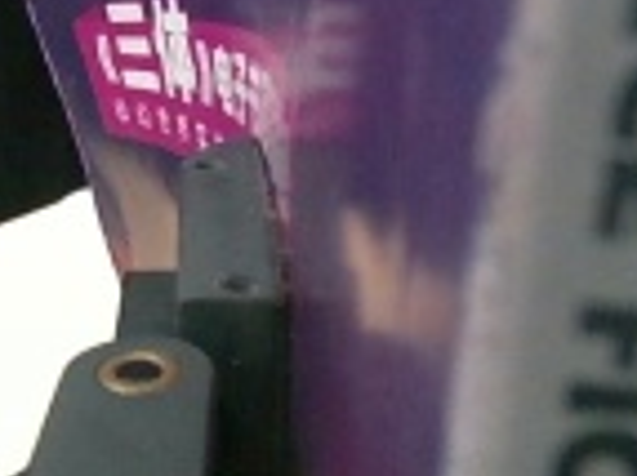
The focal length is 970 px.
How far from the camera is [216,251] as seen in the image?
8.9 cm

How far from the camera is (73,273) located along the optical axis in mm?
624

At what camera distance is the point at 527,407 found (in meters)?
0.042

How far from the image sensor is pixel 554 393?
0.042m

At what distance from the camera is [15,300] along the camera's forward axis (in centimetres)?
59.0

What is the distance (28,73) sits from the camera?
1492 millimetres

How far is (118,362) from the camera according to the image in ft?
0.250
